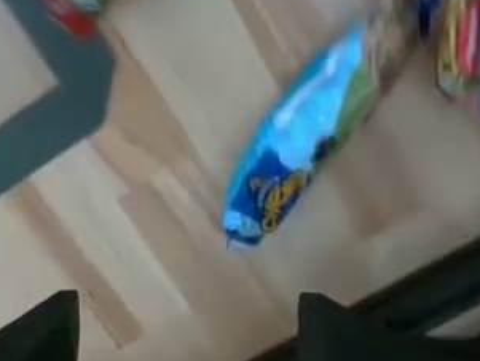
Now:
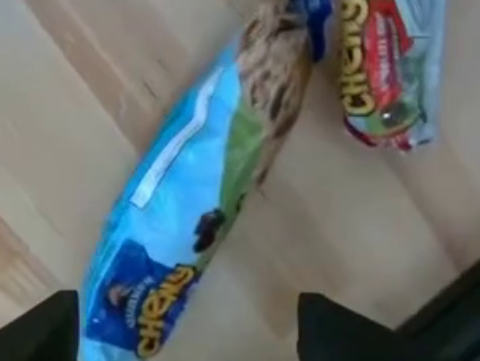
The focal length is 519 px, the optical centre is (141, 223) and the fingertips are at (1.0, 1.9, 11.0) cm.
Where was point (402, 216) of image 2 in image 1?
[474, 161]
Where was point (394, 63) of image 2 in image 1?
out of view
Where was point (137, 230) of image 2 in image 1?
[273, 143]
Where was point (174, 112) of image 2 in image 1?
[311, 66]
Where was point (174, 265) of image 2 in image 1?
[295, 170]
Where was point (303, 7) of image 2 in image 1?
out of view
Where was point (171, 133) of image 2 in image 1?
[306, 79]
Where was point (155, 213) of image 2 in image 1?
[288, 133]
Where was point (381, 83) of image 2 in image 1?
[467, 58]
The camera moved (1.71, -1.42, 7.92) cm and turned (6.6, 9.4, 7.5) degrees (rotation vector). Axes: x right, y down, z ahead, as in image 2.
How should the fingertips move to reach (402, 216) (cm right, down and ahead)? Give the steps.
Match in image 1: (474, 161)
Lens distortion: small
With the camera's turn undone = (474, 161) rotated by (-6.6, -9.4, -7.5) degrees = (356, 190)
Disparity in x = 356 − 402 = -46 px
Pixels from centre = 356 − 141 = 215 px
Depth = (focal length × move right − pixels from centre × move ahead) / disparity = (519 × 1.71 − 215 × 7.92) / (-46) = (887.49 − 1702.8) / (-46) = -815.31 / (-46) = 17.7 cm
Right of the camera = (x − centre x) × depth / focal length = (402 − 141) × 17.7 / 519 = 8.9 cm
Down from the camera = (y − centre y) × depth / focal length = (216 − 223) × 17.7 / 519 = -0.2 cm
Offset = (right, down, depth) − fingertips = (8.9, -0.2, 17.7) − (1.0, 1.9, 11.0) = (7.9, -2.1, 6.7) cm
Would the fingertips close on that exact spot? no
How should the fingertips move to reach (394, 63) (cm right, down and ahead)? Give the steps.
Match in image 1: out of view, so can't triangulate
Depth by eye ≈ 14.2 cm
Right of the camera = (x − centre x) × depth / focal length = (394 − 141) × 14.2 / 519 = 6.9 cm
Down from the camera = (y − centre y) × depth / focal length = (63 − 223) × 14.2 / 519 = -4.4 cm
Offset = (right, down, depth) − fingertips = (6.9, -4.4, 14.2) − (1.0, 1.9, 11.0) = (5.9, -6.3, 3.2) cm
Would the fingertips close on that exact spot? no
